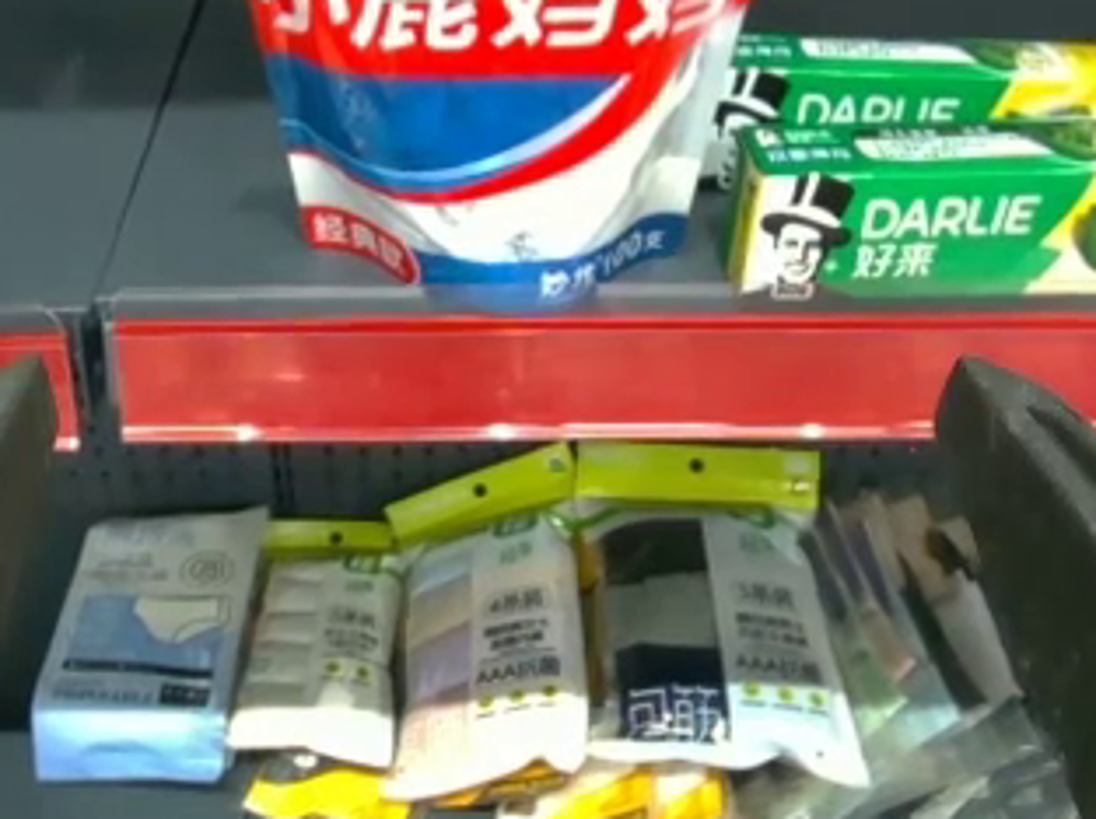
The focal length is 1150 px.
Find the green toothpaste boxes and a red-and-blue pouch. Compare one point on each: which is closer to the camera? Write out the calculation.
Green toothpaste boxes: pixel (1006, 159), depth ≈ 33.8 cm
Red-and-blue pouch: pixel (491, 36), depth ≈ 30.2 cm
Compare the depths: 30.2 < 33.8
Closer: red-and-blue pouch
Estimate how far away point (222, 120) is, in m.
0.459
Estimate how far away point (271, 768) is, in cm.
70.6
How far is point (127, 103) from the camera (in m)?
0.473
